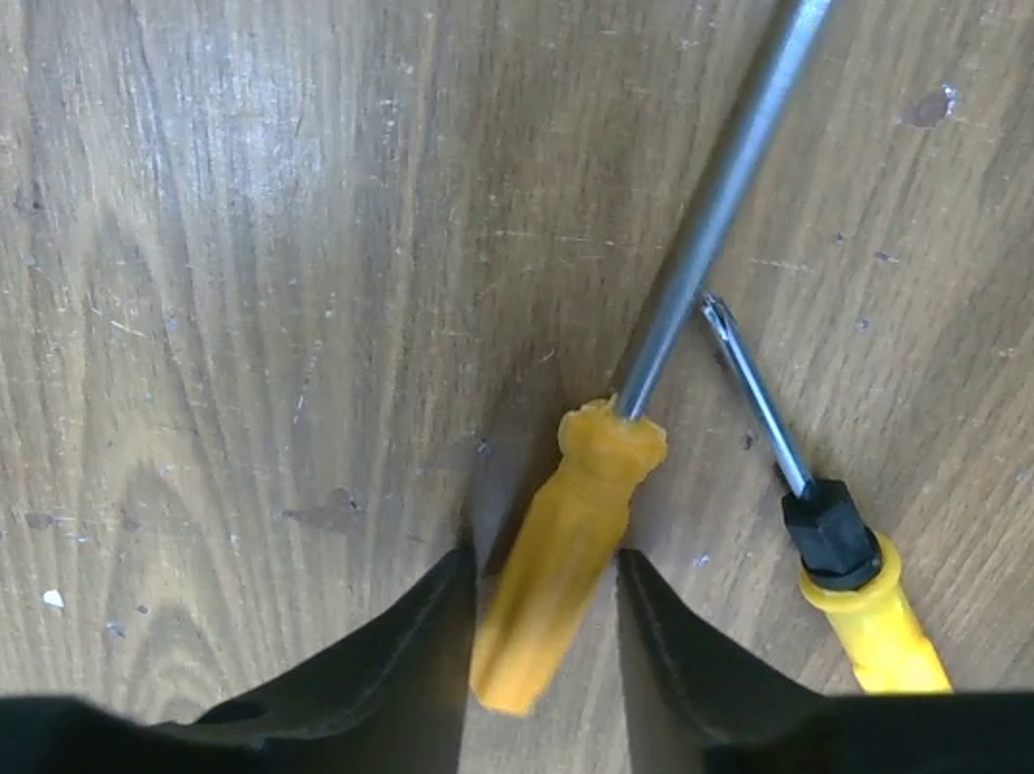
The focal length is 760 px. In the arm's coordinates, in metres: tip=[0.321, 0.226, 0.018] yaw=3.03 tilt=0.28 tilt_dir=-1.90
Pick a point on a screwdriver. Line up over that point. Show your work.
Screwdriver: at (576, 520)
Spot straight below the gripper: (544, 566)
Offset right in the picture: about 0.006 m
Offset up in the picture: about 0.018 m
Picture right, in the arm's axes = (cos(yaw), sin(yaw)) = (cos(3.03), sin(3.03)) = (-0.994, 0.111)
Picture up, in the arm's axes = (-sin(yaw), cos(yaw)) = (-0.111, -0.994)
Move = offset right * picture right + offset up * picture up = 0.006 * (-0.994, 0.111) + 0.018 * (-0.111, -0.994) = (-0.008, -0.017) m
Target = tip + move = (0.321, 0.226) + (-0.008, -0.017) = (0.313, 0.209) m
Length of the move = sqrt((-0.008)^2 + (-0.017)^2) = 0.019 m
Lined up before moving (within 0.02 m)? 0.019 < 0.02, so yes
